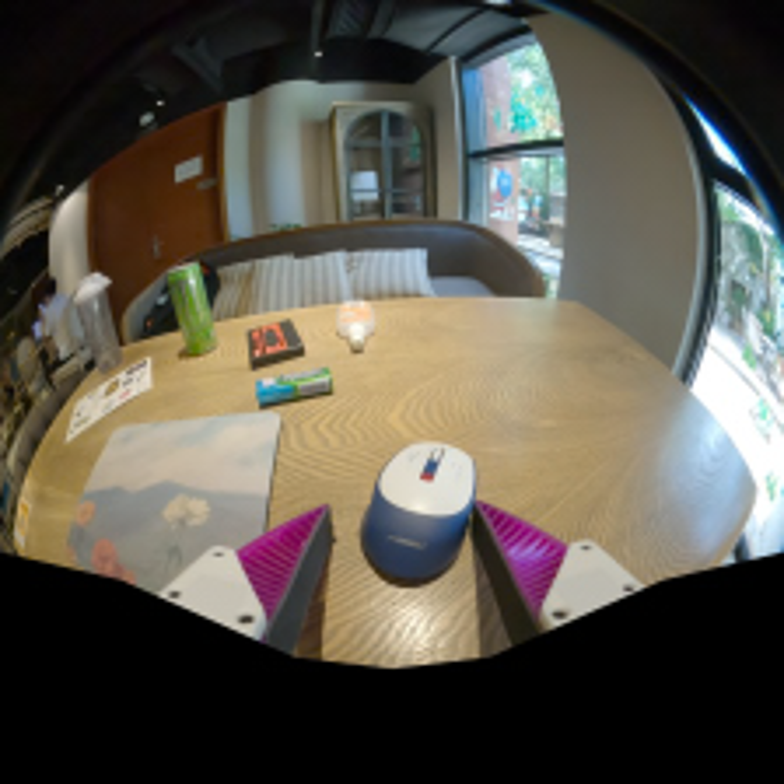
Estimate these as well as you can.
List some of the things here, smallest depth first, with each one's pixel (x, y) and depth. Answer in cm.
- green can: [187, 292]; 37.7 cm
- black and red box: [278, 341]; 41.8 cm
- clear plastic bottle: [355, 320]; 44.7 cm
- striped pillow: [323, 278]; 117.9 cm
- striped pillow: [278, 278]; 118.6 cm
- striped pillow: [376, 274]; 119.2 cm
- striped pillow: [232, 299]; 120.9 cm
- brown sofa: [463, 257]; 136.6 cm
- arched glass cabinet: [379, 148]; 195.3 cm

